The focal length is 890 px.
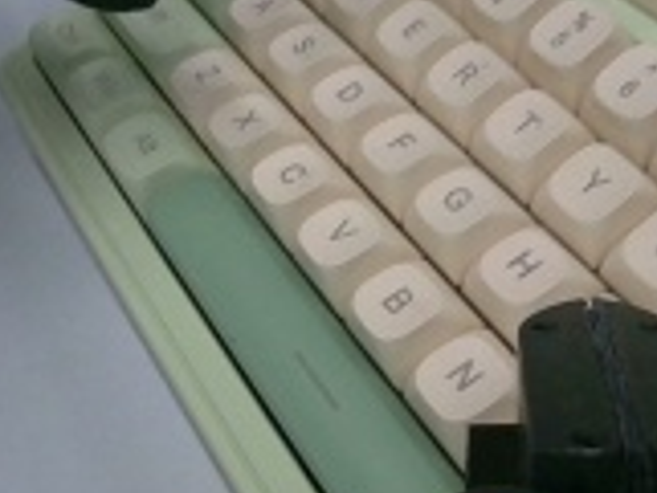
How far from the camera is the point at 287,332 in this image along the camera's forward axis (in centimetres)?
15.2

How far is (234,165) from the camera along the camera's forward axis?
0.182 meters

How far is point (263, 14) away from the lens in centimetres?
20.4

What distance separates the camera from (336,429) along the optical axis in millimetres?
138

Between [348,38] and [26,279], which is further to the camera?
[26,279]

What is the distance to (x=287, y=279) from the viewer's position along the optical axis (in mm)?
161

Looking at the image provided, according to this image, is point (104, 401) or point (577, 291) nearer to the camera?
point (577, 291)

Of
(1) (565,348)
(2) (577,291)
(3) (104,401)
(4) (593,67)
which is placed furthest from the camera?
(3) (104,401)

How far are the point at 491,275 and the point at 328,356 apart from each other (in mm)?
30

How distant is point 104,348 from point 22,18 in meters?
0.132

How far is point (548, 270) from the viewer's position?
13.9 cm

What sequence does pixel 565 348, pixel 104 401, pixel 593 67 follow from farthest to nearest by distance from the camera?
pixel 104 401 → pixel 593 67 → pixel 565 348

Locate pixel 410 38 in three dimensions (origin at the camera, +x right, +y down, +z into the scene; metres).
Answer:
(0.017, -0.042, 0.183)

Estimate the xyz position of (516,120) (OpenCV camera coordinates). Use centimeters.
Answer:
(3.4, -2.3, 16.0)

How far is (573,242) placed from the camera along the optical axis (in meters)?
0.145

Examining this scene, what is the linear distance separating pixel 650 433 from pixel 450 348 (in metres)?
0.066

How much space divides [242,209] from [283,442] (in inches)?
1.97

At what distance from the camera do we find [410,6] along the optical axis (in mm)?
188

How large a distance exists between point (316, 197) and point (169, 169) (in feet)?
0.113

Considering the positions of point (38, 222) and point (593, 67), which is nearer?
point (593, 67)

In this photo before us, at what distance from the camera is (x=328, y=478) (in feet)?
0.445

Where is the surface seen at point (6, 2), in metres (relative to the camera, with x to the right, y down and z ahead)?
(-0.094, -0.073, 0.298)

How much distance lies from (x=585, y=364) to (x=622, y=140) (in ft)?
0.248
